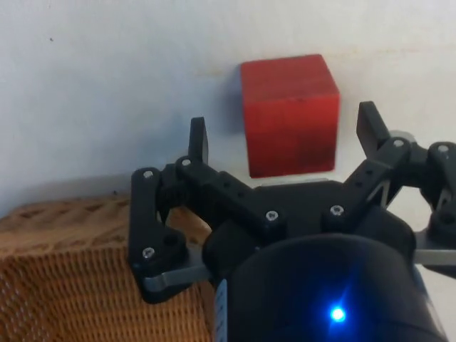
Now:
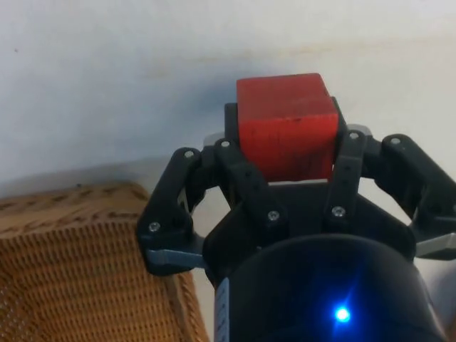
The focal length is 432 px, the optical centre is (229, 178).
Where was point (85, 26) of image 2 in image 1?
[134, 14]
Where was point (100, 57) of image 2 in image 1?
[149, 50]
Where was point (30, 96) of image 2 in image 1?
[66, 93]
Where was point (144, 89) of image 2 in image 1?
[195, 89]
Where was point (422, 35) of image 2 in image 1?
out of view
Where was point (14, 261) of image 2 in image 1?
[41, 271]
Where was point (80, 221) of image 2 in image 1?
[118, 239]
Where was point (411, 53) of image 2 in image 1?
out of view
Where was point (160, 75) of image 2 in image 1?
[216, 73]
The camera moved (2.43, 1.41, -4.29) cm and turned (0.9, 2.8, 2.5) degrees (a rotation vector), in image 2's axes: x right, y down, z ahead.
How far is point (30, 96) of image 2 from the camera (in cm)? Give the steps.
In image 1: (66, 93)
Lens distortion: small
Corrected for the turn = (66, 93) rotated by (-0.9, -2.8, -2.5) degrees = (38, 106)
Disparity in y = 106 - 96 = 10 px
Pixels from centre = 106 - 178 = -72 px
Depth = (focal length * move down - pixels from centre * move ahead) / disparity = (432 * 1.41 - (-72) * (-4.29)) / 10 = (609.12 - 308.88) / 10 = 300.24 / 10 = 30.0 cm
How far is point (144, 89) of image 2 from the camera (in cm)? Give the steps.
In image 1: (195, 89)
Lens distortion: small
Corrected for the turn = (195, 89) rotated by (-0.9, -2.8, -2.5) degrees = (170, 98)
Disparity in x = 170 - 144 = 26 px
Pixels from centre = 170 - 229 = -59 px
Depth = (focal length * move right - pixels from centre * move ahead) / disparity = (432 * 2.43 - (-59) * (-4.29)) / 26 = (1049.76 - 253.11) / 26 = 796.65 / 26 = 30.6 cm
